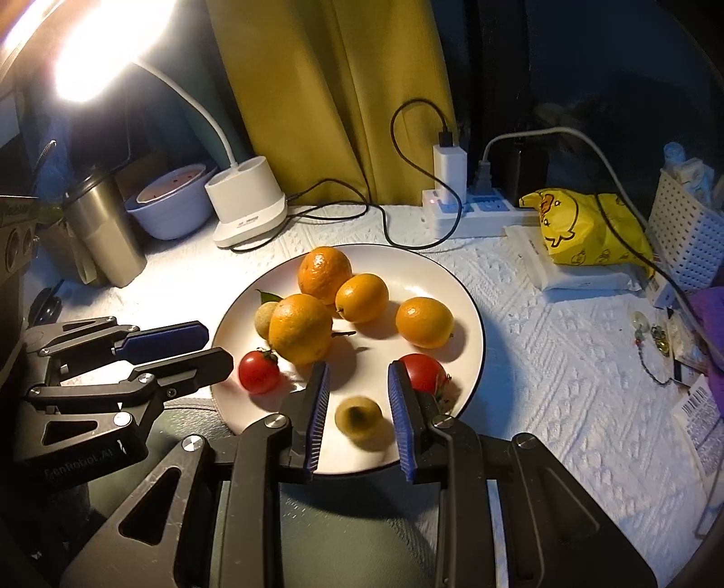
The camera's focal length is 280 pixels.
What's the range from the camera to the red tomato at x=422, y=371? Round it.
Answer: 5 inches
Where in the image can you see the white plate?
Answer: x=456, y=289
How far is the yellow bag at x=583, y=231 away from pixel x=535, y=225? Round it.
Answer: 3 inches
How far away from the viewer does pixel x=364, y=320 sit? Round it.
Answer: 7 inches
